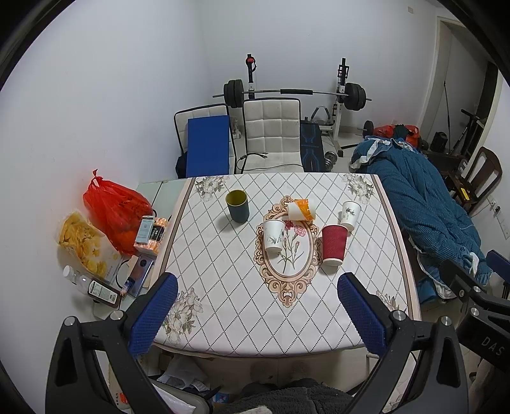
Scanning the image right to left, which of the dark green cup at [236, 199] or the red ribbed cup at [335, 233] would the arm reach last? The dark green cup.
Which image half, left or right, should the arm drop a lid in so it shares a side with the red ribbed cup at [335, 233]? Right.
